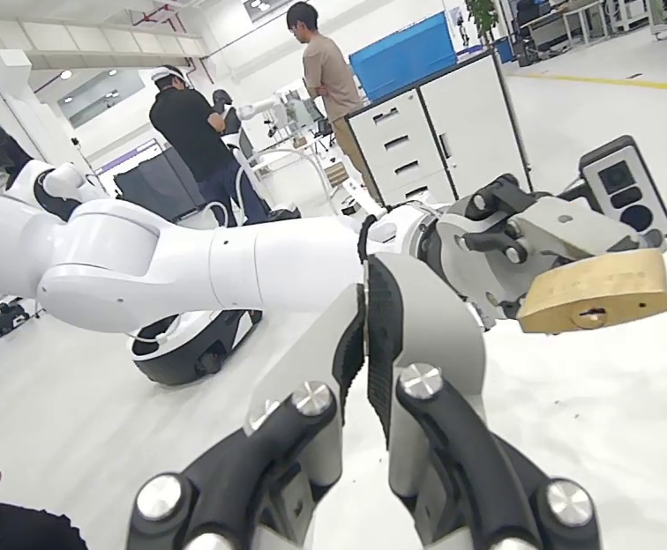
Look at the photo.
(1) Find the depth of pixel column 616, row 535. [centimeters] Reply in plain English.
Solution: Its depth is about 26 cm.
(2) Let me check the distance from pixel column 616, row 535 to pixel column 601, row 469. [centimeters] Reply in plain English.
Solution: They're about 5 cm apart.
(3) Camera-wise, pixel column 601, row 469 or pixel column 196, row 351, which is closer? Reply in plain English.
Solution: Pixel column 601, row 469 is in front.
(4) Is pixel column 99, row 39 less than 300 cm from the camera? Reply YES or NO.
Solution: NO
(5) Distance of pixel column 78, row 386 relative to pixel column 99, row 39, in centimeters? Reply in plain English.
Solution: Just about 478 cm.
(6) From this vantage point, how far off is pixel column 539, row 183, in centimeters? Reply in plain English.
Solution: The camera is 259 cm from pixel column 539, row 183.
